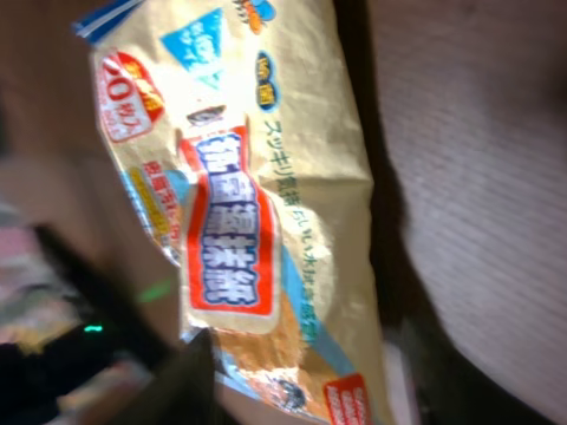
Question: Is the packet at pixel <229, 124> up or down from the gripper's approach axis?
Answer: up

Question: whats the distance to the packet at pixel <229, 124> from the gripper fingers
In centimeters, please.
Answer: 9.6

